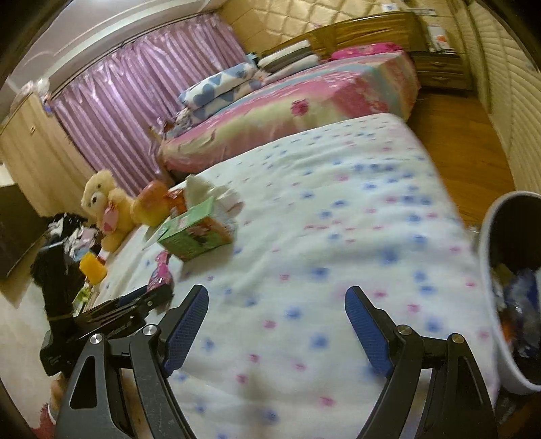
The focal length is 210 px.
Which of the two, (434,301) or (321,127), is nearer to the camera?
(434,301)

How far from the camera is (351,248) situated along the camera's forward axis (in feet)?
0.466

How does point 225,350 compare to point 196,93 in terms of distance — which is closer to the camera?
point 225,350

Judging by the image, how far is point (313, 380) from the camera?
0.094 m

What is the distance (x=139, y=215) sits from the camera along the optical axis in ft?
1.105

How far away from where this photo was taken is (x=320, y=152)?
0.252 m

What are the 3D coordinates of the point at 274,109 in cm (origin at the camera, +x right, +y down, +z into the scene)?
(-0.2, -39.8, 59.1)

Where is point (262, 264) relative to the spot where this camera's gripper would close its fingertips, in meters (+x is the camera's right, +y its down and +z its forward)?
(-0.012, -0.009, 0.044)

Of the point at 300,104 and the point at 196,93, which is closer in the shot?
the point at 300,104

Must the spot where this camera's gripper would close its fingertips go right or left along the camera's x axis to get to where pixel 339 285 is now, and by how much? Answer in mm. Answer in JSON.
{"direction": "right", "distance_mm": 41}

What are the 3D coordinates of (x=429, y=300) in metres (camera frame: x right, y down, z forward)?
(0.089, 0.040, 0.091)

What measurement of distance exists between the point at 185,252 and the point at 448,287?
0.243m

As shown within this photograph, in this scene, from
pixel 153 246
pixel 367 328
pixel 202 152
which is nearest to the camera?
pixel 367 328

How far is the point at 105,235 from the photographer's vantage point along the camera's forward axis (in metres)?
0.421

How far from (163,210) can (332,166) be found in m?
0.300

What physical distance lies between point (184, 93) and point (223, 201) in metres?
1.650

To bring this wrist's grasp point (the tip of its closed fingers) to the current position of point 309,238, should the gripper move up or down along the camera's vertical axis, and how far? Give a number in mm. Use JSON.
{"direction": "up", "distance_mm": 31}

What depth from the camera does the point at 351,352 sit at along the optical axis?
0.317ft

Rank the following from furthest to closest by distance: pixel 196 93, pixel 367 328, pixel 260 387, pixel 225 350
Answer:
pixel 196 93, pixel 225 350, pixel 260 387, pixel 367 328

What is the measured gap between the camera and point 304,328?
4.73 inches

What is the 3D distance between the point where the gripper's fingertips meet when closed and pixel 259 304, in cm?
2.8

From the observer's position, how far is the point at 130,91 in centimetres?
148.6

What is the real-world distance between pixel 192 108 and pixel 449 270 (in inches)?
71.16

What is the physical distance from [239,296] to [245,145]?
0.723 meters

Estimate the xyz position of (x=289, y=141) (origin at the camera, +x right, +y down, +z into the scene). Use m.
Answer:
(0.024, -0.150, 0.322)

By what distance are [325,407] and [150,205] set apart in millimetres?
383

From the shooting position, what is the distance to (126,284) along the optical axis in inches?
10.59
